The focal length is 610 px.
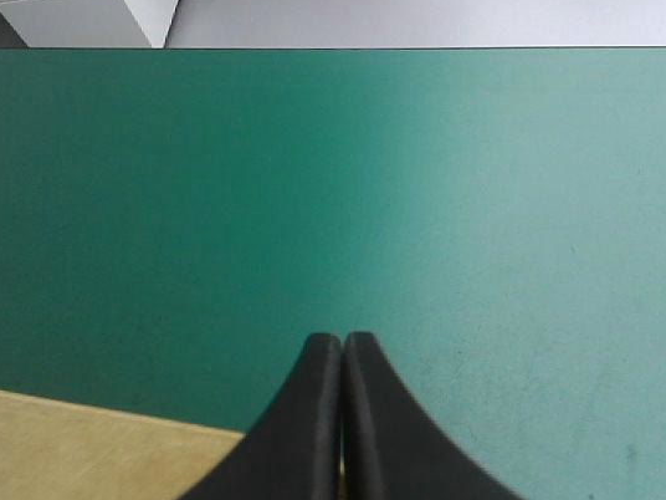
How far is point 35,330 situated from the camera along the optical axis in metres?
0.52

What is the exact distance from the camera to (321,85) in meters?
0.61

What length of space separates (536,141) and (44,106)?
1.698 feet

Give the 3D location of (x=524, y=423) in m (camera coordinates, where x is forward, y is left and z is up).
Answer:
(0.416, -0.127, -0.114)

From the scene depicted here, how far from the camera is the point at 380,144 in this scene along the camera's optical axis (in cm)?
55.7

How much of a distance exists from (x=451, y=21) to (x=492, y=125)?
120.1 cm

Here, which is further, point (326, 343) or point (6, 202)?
point (6, 202)

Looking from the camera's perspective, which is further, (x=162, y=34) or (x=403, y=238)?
(x=162, y=34)

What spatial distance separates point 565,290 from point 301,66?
0.35 m

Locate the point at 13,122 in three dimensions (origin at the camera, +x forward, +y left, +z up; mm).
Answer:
(667, 349, 139)

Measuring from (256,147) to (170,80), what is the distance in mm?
152

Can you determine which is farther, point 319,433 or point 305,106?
point 305,106

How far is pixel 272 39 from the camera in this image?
1.74m

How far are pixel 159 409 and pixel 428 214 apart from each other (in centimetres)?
25.9

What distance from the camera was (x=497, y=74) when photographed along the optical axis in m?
0.57

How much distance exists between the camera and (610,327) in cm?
43.7

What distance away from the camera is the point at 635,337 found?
43.1cm

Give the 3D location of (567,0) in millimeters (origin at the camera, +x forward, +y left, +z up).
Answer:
(1571, -606, 645)

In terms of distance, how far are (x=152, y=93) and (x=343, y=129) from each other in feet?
0.73

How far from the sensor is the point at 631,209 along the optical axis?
0.48m

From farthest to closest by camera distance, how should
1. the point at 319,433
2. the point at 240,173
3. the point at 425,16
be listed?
the point at 425,16 → the point at 240,173 → the point at 319,433

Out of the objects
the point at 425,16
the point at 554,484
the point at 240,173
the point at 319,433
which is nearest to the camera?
the point at 319,433

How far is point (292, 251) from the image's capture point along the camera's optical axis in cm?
51.7
